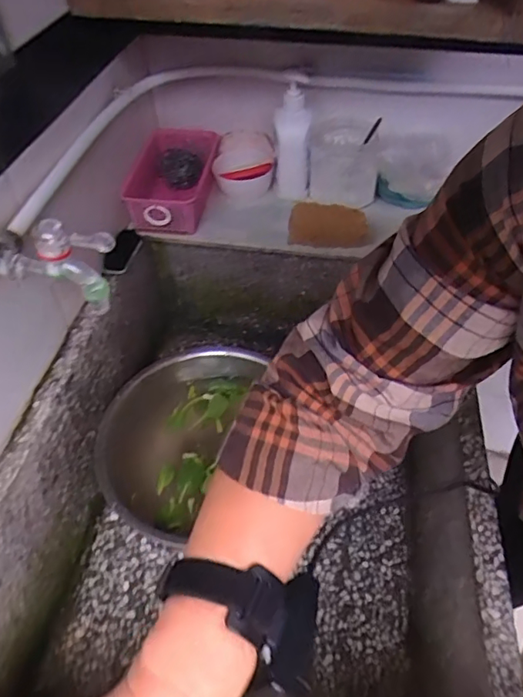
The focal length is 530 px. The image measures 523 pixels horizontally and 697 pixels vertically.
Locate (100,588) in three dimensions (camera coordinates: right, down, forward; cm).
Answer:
(-19.3, 28.8, 66.9)

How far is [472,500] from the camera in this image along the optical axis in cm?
51.2

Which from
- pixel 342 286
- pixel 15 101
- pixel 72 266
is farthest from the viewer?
pixel 15 101

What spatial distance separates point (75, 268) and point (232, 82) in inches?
18.16

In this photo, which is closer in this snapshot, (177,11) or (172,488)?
(177,11)

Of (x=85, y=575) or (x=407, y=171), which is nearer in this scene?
(x=85, y=575)

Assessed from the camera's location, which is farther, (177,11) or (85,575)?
(85,575)

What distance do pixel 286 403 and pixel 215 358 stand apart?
1.544 ft

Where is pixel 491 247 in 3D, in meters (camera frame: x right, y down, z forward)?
(0.118, -0.052, 0.265)

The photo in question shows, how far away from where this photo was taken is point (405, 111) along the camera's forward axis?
2.498 ft

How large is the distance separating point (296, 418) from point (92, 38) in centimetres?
53.2

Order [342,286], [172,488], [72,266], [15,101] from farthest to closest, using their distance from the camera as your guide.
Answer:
[172,488] > [15,101] > [72,266] > [342,286]

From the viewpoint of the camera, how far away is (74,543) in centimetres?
67.0

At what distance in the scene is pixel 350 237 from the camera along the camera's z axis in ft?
2.444

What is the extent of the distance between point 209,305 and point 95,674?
1.718 feet

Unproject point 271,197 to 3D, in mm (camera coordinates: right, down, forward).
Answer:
(16, -244, 837)

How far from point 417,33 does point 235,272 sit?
1.419 feet

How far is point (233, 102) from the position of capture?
79.5 cm

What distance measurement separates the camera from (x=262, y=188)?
2.759ft

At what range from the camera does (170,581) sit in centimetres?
31.6

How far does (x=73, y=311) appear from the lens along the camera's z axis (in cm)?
66.0

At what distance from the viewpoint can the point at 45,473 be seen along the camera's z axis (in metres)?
0.585

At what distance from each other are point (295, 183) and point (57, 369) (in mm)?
440
